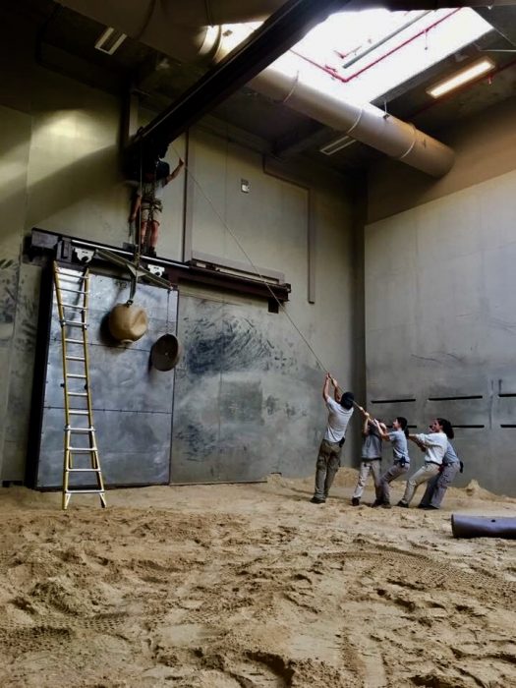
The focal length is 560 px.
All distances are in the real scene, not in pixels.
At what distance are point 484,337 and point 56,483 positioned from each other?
6552 mm

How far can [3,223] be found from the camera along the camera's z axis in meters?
7.05

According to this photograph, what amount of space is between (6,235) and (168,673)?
6340 mm

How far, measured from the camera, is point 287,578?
3.06 m

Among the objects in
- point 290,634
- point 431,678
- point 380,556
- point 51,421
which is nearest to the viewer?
point 431,678

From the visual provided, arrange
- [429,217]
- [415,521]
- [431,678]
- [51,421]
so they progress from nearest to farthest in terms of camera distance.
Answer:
[431,678], [415,521], [51,421], [429,217]

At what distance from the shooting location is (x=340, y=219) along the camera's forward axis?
11.1 m

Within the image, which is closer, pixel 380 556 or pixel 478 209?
pixel 380 556

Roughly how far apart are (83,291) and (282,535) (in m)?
4.41

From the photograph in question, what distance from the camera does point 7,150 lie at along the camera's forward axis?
7160mm

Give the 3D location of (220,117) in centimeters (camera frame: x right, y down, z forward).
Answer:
(-63, -381, 938)

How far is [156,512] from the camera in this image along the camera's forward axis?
5.21 meters

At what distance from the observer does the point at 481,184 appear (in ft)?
29.7

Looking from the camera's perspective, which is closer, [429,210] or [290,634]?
[290,634]

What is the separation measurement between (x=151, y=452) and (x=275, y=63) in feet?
17.9

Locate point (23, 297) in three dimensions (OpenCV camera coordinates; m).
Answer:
(-3.01, -0.60, 7.15)

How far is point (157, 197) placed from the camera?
8.40m

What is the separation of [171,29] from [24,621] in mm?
5719

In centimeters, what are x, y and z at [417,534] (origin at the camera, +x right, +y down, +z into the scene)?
(132, 158, 462)

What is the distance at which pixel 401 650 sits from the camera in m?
2.17

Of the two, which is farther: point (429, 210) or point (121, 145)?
point (429, 210)

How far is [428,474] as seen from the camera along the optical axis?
6.85 metres

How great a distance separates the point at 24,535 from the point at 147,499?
9.65 feet
